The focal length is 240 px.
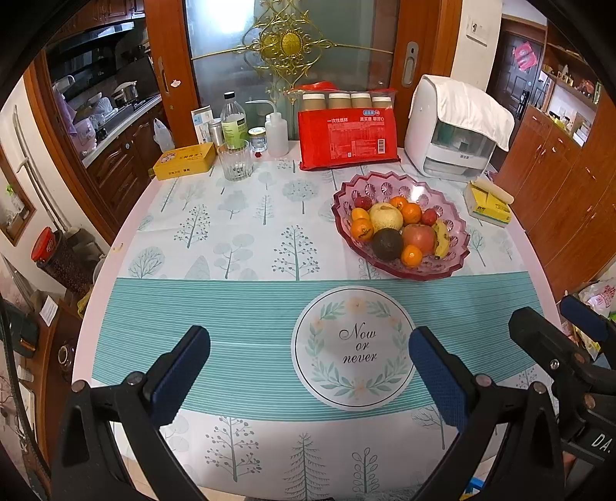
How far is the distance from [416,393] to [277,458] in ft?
0.743

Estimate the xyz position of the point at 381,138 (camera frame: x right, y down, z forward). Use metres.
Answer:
(0.203, -0.332, 0.561)

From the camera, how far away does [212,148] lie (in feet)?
2.030

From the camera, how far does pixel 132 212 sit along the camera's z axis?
0.520 metres

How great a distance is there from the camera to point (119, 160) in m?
1.072

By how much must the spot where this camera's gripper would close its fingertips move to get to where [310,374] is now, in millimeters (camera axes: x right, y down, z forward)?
(6, 130, 188)

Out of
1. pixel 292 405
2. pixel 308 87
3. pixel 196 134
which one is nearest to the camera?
pixel 292 405

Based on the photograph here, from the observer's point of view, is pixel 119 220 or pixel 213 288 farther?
pixel 119 220

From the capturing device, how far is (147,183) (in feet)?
4.687

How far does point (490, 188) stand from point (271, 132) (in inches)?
24.25

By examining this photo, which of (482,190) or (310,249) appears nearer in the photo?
(310,249)

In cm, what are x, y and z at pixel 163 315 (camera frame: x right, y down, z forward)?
(-25.8, 9.8, 36.2)

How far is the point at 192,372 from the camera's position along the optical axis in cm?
8.9

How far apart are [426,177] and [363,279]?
0.419 m

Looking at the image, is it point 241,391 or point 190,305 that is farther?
point 190,305

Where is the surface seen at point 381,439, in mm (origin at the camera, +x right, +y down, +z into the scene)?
(108, 256, 257)

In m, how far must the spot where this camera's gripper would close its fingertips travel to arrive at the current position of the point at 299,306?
0.253

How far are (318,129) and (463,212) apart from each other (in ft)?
1.418

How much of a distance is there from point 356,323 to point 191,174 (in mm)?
593

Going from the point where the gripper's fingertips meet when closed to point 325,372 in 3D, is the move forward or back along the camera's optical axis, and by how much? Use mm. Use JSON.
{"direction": "forward", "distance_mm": 189}

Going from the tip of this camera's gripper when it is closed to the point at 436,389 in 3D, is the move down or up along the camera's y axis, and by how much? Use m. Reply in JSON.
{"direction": "down", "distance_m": 0.018}

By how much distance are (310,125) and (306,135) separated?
0.029 metres

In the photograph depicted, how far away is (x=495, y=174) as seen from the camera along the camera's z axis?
184.1cm

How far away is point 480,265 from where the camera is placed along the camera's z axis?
0.426 metres

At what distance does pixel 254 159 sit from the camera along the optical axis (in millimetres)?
632

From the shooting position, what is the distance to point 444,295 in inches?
15.28

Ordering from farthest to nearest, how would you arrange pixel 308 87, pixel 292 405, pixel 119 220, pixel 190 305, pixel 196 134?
pixel 119 220, pixel 196 134, pixel 308 87, pixel 190 305, pixel 292 405
